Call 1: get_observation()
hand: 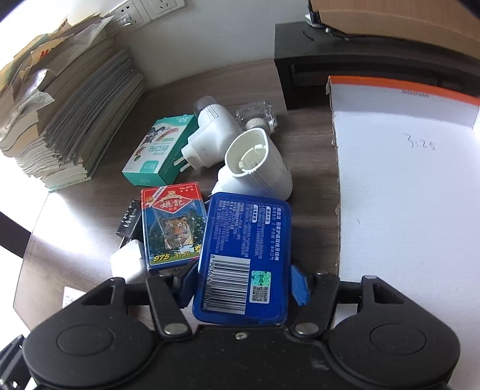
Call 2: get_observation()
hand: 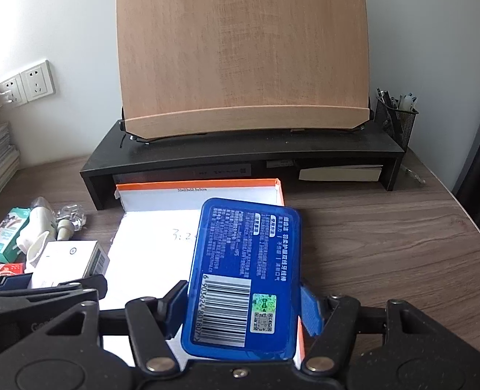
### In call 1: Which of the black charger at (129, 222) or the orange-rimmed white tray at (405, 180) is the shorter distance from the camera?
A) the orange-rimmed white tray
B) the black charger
A

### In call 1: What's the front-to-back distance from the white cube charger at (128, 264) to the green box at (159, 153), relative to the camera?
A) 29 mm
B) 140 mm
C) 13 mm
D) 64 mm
D

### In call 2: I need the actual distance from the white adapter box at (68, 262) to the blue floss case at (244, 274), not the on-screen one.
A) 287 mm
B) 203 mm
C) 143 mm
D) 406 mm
C

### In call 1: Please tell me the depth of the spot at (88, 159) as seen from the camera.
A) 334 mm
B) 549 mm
A

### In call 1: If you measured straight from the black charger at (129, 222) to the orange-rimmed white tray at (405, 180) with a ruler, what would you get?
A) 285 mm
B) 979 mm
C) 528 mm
A

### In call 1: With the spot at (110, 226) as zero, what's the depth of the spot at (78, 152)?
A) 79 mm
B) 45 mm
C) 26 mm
B

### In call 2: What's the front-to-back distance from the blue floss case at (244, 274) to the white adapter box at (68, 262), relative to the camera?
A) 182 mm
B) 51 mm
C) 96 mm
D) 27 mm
B

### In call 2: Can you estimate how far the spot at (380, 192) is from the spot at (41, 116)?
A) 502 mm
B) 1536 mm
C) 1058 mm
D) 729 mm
D

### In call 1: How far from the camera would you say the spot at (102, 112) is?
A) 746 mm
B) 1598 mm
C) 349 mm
C

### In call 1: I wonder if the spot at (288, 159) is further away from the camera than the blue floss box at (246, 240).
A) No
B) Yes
B

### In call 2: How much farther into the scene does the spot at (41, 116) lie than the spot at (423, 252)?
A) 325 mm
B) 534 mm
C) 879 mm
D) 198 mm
D

